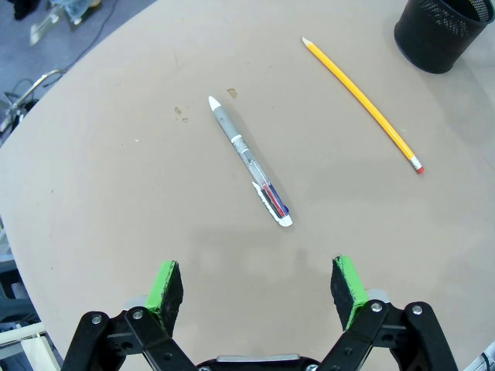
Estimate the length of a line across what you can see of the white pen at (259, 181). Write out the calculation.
True span ≈ 14.3 cm
Edge pixels: (208, 100), (288, 226)
Span in pixels = sqrt((288 - 208)^2 + (226 - 100)^2) = 149 px
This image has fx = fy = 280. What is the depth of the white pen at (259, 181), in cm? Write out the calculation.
Depth = focal length * true span / span in pixels = 280 * 14.3 / 149 = 26.9 cm
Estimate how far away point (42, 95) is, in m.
1.441
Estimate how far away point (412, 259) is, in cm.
22.4
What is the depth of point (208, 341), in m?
0.244
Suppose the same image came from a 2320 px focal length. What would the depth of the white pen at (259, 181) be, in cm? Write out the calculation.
Depth = focal length * true span / span in pixels = 2320 * 14.3 / 149 = 222.7 cm
